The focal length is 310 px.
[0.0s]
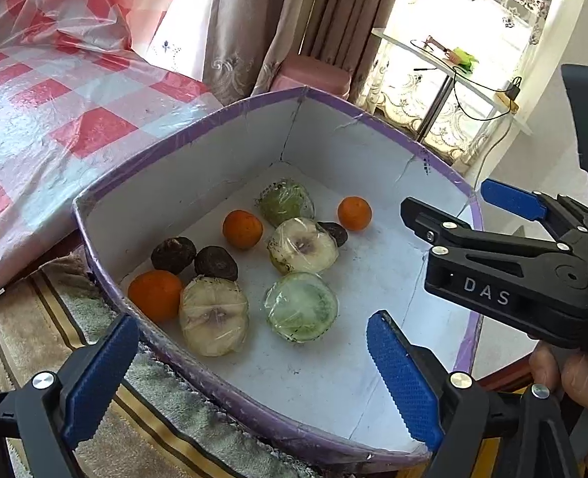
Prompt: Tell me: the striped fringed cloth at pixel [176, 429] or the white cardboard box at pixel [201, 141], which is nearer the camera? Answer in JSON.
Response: {"result": "striped fringed cloth"}

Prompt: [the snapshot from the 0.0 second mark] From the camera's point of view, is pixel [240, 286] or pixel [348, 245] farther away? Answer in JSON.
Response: {"result": "pixel [348, 245]"}

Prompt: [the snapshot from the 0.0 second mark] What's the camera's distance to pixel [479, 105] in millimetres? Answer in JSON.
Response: {"result_mm": 1420}

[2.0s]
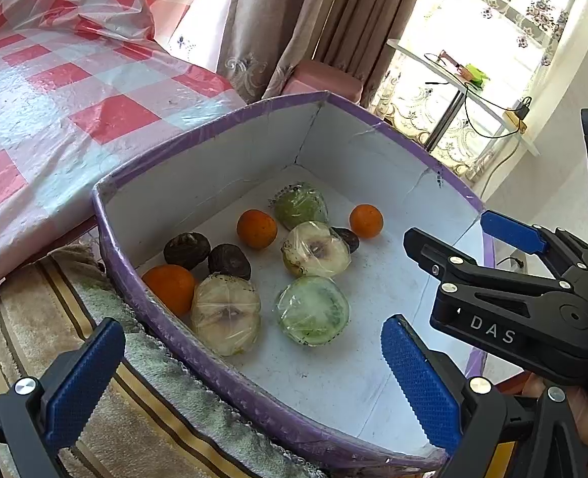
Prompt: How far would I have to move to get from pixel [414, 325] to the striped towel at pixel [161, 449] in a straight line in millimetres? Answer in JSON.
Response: {"result_mm": 289}

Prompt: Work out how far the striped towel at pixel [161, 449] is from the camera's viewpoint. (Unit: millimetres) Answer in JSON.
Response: {"result_mm": 90}

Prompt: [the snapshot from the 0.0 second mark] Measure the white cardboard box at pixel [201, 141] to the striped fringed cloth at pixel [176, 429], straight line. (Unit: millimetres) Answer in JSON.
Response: {"result_mm": 214}

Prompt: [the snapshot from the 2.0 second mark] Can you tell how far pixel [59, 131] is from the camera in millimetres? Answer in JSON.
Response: {"result_mm": 165}

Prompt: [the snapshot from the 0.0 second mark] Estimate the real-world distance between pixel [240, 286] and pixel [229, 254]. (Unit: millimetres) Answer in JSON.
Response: {"result_mm": 37}

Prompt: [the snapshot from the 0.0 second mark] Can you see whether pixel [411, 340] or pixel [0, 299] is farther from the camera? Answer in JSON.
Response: {"result": "pixel [411, 340]"}

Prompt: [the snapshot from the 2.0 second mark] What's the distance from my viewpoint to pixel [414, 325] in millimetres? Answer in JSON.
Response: {"result_mm": 315}

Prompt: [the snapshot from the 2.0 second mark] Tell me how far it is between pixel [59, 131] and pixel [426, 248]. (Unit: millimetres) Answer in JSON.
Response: {"result_mm": 252}

